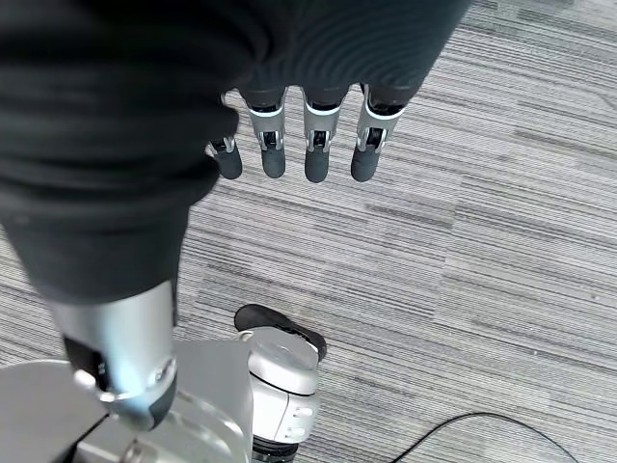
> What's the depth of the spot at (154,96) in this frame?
0.050 meters
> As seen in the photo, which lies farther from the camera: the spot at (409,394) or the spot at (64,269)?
the spot at (409,394)
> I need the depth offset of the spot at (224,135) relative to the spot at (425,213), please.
-0.534 meters
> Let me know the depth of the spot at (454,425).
0.558 meters
